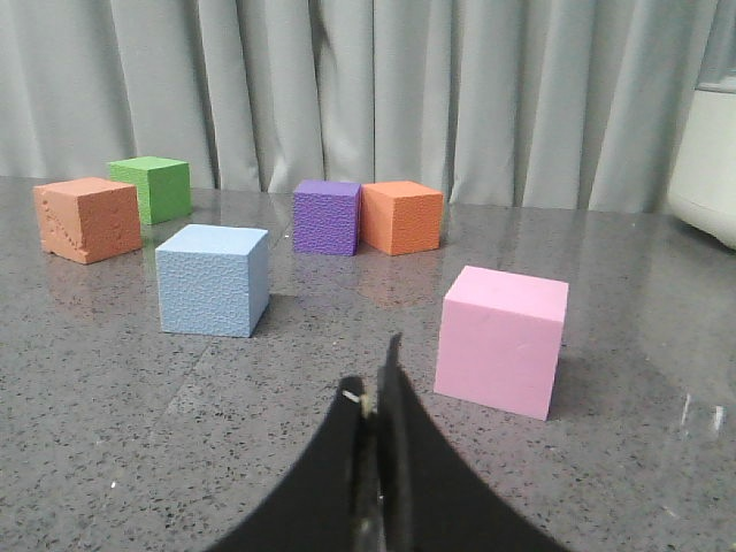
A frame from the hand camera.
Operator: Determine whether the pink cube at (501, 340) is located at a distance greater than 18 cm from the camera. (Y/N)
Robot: Y
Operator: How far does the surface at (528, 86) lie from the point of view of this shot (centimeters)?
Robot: 73.0 cm
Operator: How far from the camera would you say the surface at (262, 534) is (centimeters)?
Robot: 6.4 cm
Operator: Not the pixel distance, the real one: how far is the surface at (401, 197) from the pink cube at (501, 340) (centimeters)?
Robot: 25.9 cm
